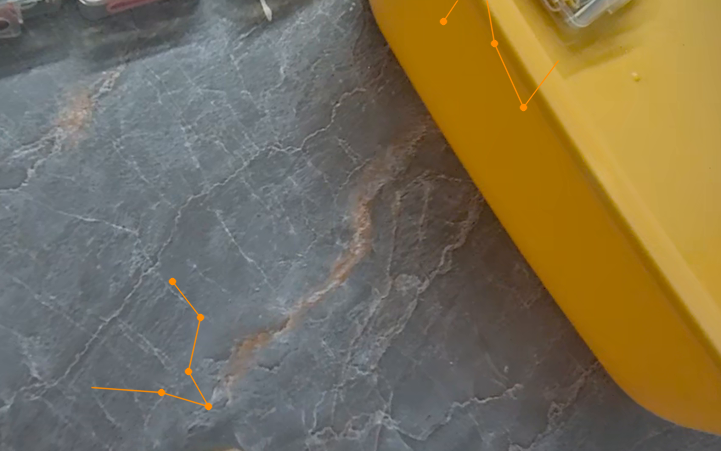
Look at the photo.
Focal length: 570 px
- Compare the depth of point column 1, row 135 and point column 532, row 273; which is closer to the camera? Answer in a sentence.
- From the camera's viewpoint, the closer of point column 1, row 135 and point column 532, row 273 is point column 1, row 135.
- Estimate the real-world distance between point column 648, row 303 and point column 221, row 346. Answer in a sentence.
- The direct distance between point column 648, row 303 and point column 221, row 346 works out to 13.0 cm.
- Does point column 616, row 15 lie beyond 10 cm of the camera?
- yes
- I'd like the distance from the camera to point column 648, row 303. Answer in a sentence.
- In camera coordinates, point column 648, row 303 has a depth of 19.7 cm.
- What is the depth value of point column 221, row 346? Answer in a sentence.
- From where the picture was taken, point column 221, row 346 is about 19.5 cm away.
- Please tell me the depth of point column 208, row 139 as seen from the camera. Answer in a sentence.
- In camera coordinates, point column 208, row 139 has a depth of 20.4 cm.
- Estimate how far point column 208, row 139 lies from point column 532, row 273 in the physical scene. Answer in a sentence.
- The distance separating point column 532, row 273 and point column 208, row 139 is roughly 13.8 cm.
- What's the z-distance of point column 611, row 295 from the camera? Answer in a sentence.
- The range from the camera to point column 611, row 295 is 20.9 cm.
